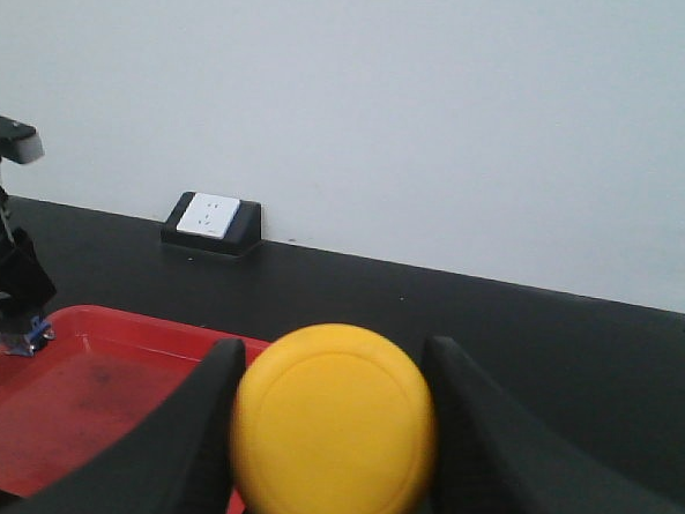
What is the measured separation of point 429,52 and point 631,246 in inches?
16.13

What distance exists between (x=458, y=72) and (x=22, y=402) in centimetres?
68.4

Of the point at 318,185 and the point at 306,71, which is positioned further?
the point at 318,185

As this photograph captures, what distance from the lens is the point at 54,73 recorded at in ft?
3.36

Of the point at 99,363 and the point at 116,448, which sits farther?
the point at 99,363

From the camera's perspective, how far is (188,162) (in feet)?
3.32

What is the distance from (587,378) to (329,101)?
538mm

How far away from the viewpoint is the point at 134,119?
1.01m

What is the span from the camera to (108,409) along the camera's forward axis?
1.879ft

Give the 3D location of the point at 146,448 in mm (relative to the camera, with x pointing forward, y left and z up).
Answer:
(78, 26, -26)

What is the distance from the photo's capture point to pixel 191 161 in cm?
101.0

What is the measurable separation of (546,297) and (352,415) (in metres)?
0.84

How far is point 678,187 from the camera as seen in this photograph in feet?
2.62

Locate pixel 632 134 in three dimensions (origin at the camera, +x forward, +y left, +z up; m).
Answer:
(0.789, -0.396, 0.168)

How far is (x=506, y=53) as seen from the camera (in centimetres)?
79.5

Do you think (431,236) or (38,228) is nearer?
(431,236)

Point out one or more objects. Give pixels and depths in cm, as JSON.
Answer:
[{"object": "yellow switch", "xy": [334, 433], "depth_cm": 10.0}]

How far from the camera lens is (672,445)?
0.59 meters
